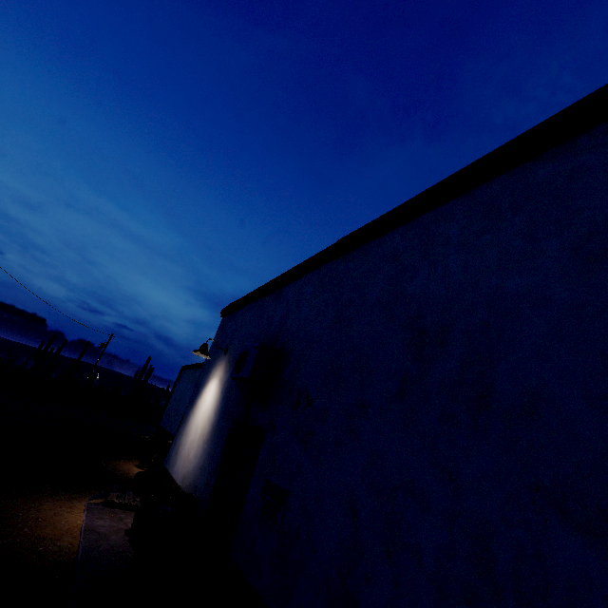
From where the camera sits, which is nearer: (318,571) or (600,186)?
(600,186)

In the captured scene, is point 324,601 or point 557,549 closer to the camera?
point 557,549

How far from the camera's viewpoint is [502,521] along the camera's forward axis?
5.50ft

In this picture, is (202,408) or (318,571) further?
(202,408)

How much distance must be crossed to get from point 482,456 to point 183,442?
667 centimetres

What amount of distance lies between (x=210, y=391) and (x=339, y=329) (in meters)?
4.38

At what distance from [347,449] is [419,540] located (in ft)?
3.04

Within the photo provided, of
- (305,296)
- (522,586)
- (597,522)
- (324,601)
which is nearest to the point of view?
(597,522)

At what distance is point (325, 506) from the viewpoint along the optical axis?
2.74 metres

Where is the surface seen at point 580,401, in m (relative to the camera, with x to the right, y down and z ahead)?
(1.48, 0.52, 1.63)

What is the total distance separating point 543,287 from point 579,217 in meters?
0.53

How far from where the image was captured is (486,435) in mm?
1923

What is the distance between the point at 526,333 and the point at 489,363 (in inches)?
11.7

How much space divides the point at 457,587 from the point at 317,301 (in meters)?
3.35

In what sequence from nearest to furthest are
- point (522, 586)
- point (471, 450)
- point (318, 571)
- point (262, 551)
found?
point (522, 586)
point (471, 450)
point (318, 571)
point (262, 551)

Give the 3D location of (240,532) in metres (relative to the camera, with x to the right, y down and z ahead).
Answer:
(-0.75, 2.72, 3.62)

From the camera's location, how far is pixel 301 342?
14.5ft

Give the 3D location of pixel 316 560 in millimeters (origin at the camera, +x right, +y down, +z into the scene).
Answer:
(108, 2158, 2562)

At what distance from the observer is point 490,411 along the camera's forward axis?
1.96 meters

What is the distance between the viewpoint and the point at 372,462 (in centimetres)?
253

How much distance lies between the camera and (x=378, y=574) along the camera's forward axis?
6.88 feet

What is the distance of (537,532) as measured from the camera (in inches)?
60.8

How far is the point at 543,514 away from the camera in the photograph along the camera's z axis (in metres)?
1.55
